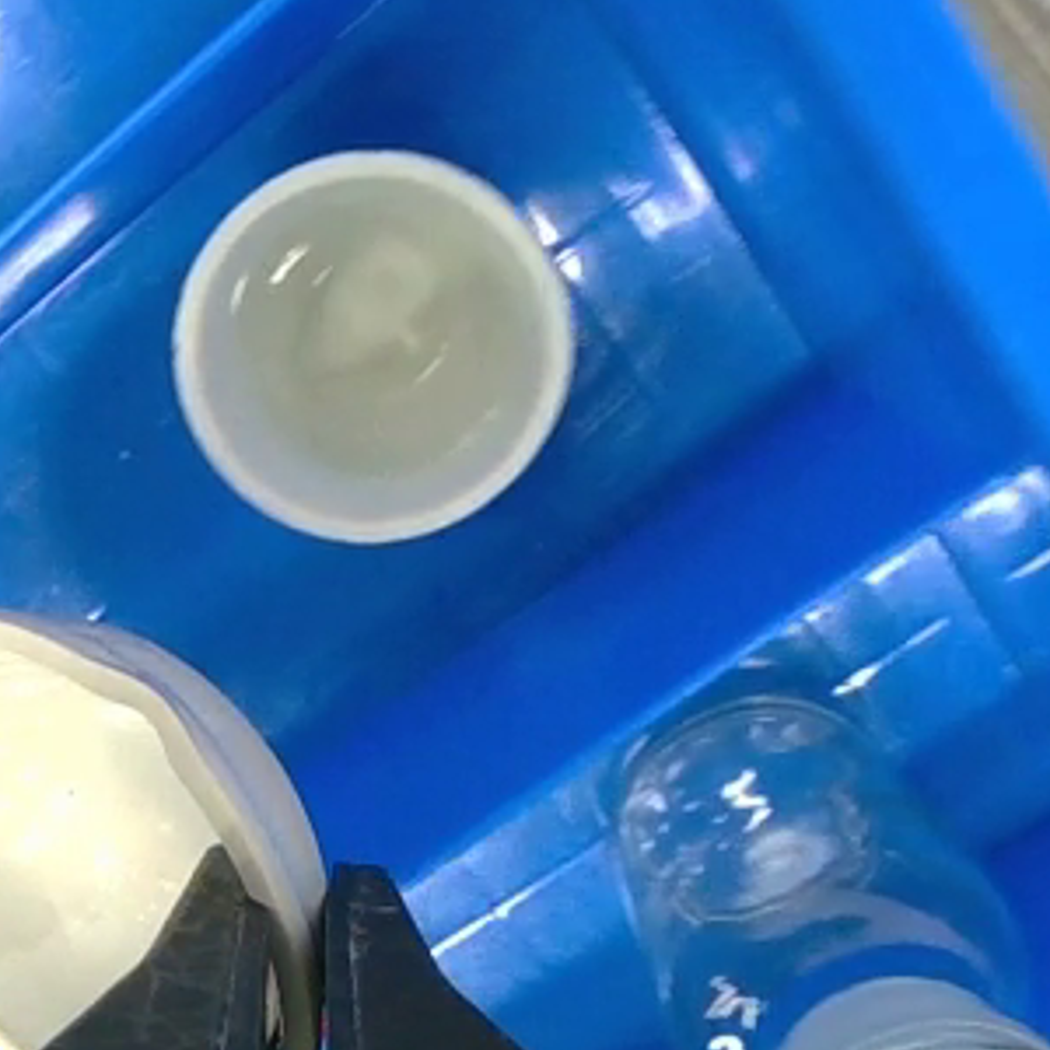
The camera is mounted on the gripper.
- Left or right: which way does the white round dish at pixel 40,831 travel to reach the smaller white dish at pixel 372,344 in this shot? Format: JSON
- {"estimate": "right"}
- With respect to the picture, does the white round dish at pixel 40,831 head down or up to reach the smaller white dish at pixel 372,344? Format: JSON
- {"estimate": "up"}
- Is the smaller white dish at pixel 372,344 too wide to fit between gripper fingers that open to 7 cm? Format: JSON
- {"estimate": false}
